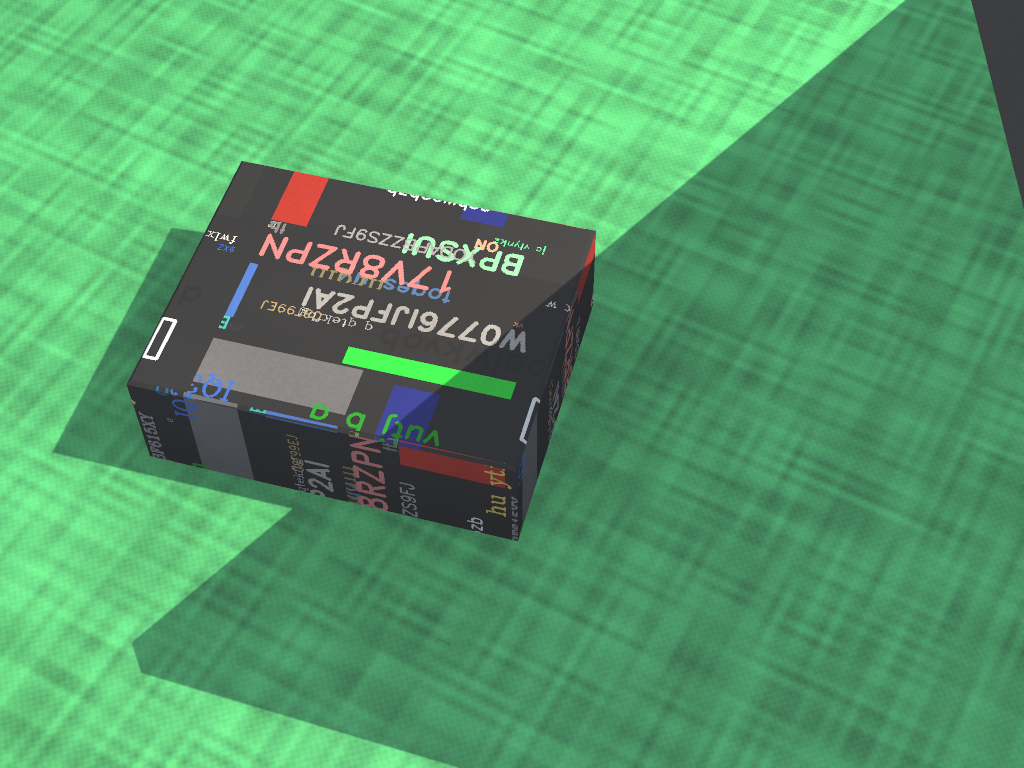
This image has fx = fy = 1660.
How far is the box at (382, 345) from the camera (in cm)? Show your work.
Actual size ~ 8.7 cm
Opposite edges: (172, 297), (566, 388)
Size in pixels = sqrt((566 - 172)**2 + (388 - 297)**2) = 404 px
Depth = focal length * actual size / size in pixels = 1660 * 8.7 / 404 = 35.7 cm
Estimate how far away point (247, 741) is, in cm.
32.2
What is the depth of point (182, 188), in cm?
41.0
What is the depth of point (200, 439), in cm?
35.0
